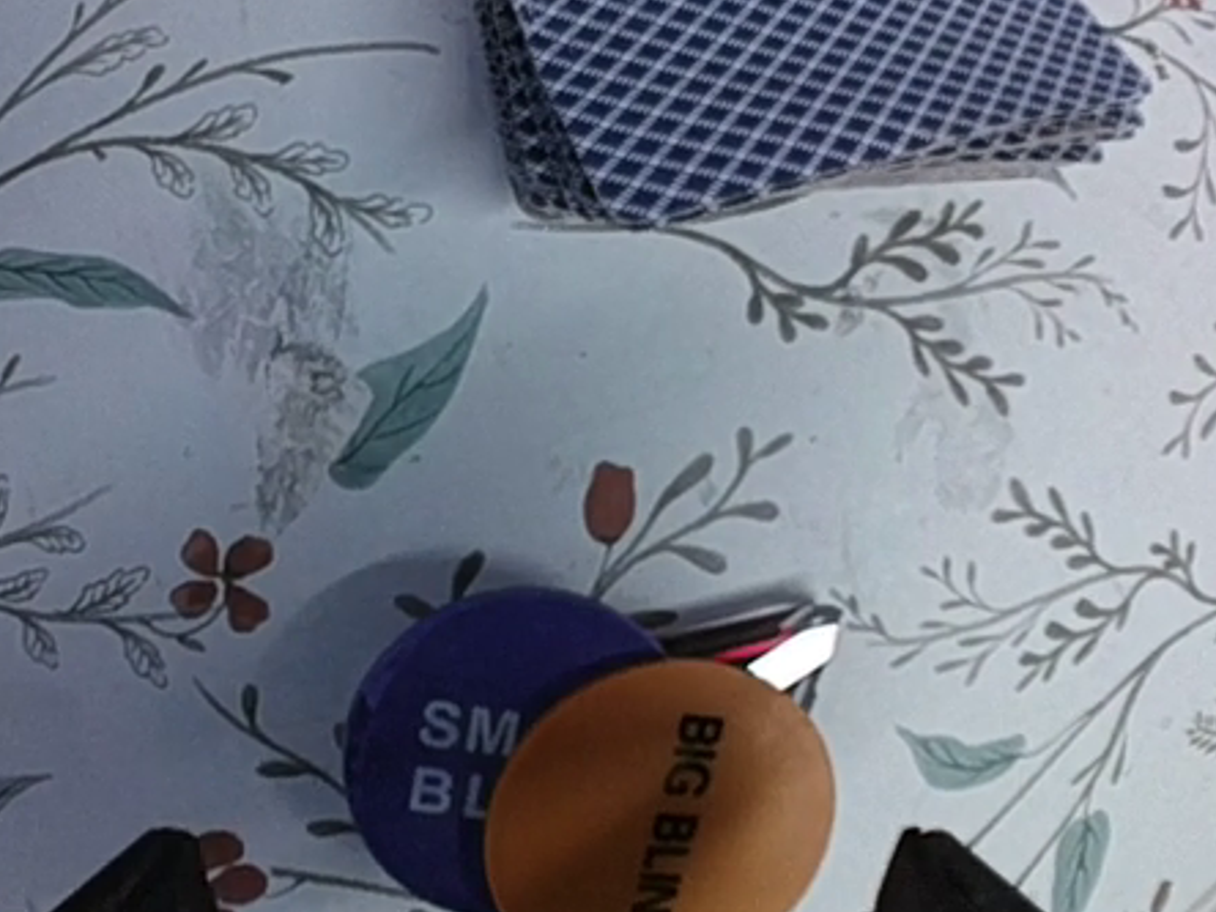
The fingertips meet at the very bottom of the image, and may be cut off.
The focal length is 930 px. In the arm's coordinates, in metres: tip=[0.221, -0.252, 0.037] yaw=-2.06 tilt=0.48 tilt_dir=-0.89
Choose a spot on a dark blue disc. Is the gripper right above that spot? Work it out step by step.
Dark blue disc: at (450, 699)
Where the gripper would land: (521, 828)
Gap right in the picture ≈ -0.008 m
Gap up in the picture ≈ 0.016 m
Picture right, in the arm's axes = (cos(yaw), sin(yaw)) = (cos(-2.06), sin(-2.06)) = (-0.470, -0.883)
Picture up, in the arm's axes = (-sin(yaw), cos(yaw)) = (0.883, -0.470)
Move = gap right · picture right + gap up · picture up = -0.008 · (-0.470, -0.883) + 0.016 · (0.883, -0.470) = (0.018, 0.000) m
Goal = tip + move = (0.221, -0.252) + (0.018, 0.000) = (0.239, -0.252) m
Distance to move = √(0.018² + 0.000²) = 0.018 m
Lined up (within 0.02 m)? 0.018 < 0.02, so yes
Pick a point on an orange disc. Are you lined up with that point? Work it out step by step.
Orange disc: at (664, 812)
Where the gripper would land: (521, 828)
Gap right in the picture ≈ 0.018 m
Gap up in the picture ≈ 0.000 m
Picture right, in the arm's axes = (cos(yaw), sin(yaw)) = (cos(-2.06), sin(-2.06)) = (-0.470, -0.883)
Picture up, in the arm's axes = (-sin(yaw), cos(yaw)) = (0.883, -0.470)
Move = gap right · picture right + gap up · picture up = 0.018 · (-0.470, -0.883) + 0.000 · (0.883, -0.470) = (-0.008, -0.016) m
Goal = tip + move = (0.221, -0.252) + (-0.008, -0.016) = (0.213, -0.268) m
Distance to move = √((-0.008)² + (-0.016)²) = 0.018 m
Lined up (within 0.02 m)? 0.018 < 0.02, so yes
